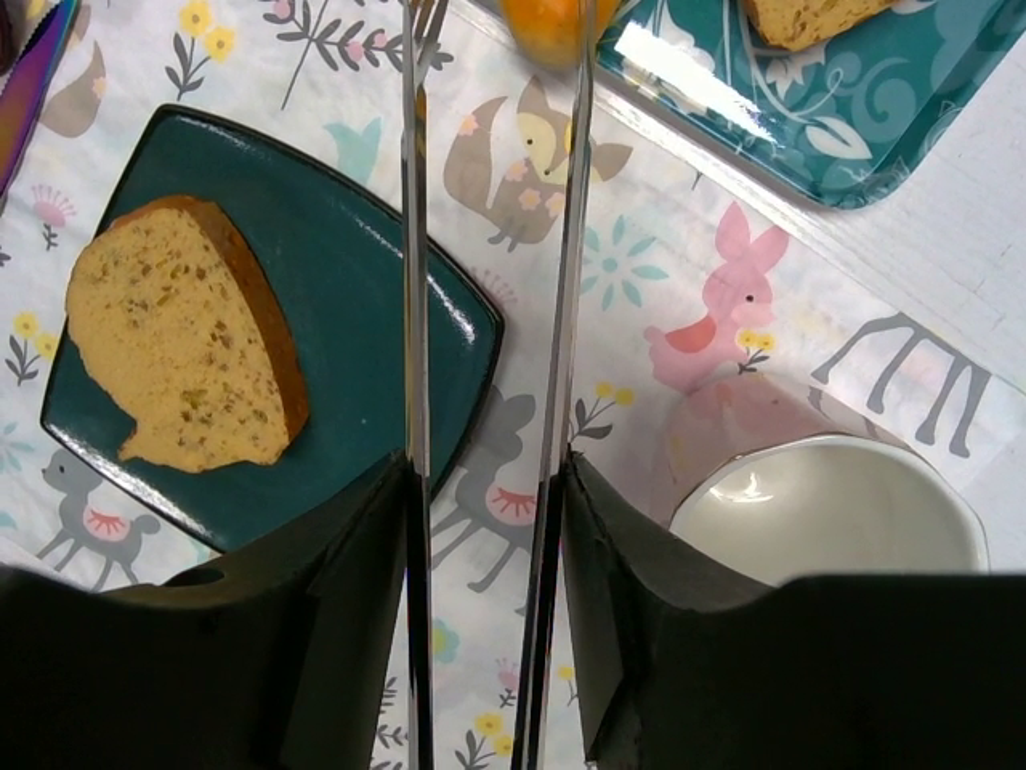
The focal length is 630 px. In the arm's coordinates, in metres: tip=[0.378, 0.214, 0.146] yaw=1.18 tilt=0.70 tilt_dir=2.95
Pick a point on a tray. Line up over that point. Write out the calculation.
Tray: at (839, 116)
Going straight down, the gripper lands at: (548, 374)
Offset right in the picture ≈ 0.107 m
Offset up in the picture ≈ 0.102 m
Picture right, in the arm's axes = (cos(yaw), sin(yaw)) = (cos(1.18), sin(1.18)) = (0.381, 0.925)
Picture up, in the arm's axes = (-sin(yaw), cos(yaw)) = (-0.925, 0.381)
Move = offset right × picture right + offset up × picture up = 0.107 × (0.381, 0.925) + 0.102 × (-0.925, 0.381) = (-0.054, 0.138) m
Target = tip + move = (0.378, 0.214) + (-0.054, 0.138) = (0.324, 0.352) m
Distance to move = √((-0.054)² + 0.138²) = 0.148 m
Lined up to begin with (within 0.02 m)? 0.148 ≥ 0.02, so no
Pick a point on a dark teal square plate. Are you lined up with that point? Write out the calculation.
Dark teal square plate: at (326, 241)
Going straight down, the gripper lands at: (548, 374)
Offset right in the picture ≈ -0.090 m
Offset up in the picture ≈ 0.055 m
Picture right, in the arm's axes = (cos(yaw), sin(yaw)) = (cos(1.18), sin(1.18)) = (0.381, 0.925)
Picture up, in the arm's axes = (-sin(yaw), cos(yaw)) = (-0.925, 0.381)
Move = offset right × picture right + offset up × picture up = -0.090 × (0.381, 0.925) + 0.055 × (-0.925, 0.381) = (-0.085, -0.062) m
Target = tip + move = (0.378, 0.214) + (-0.085, -0.062) = (0.293, 0.152) m
Distance to move = √((-0.085)² + (-0.062)²) = 0.105 m
Lined up (within 0.02 m)? 0.105 ≥ 0.02, so no
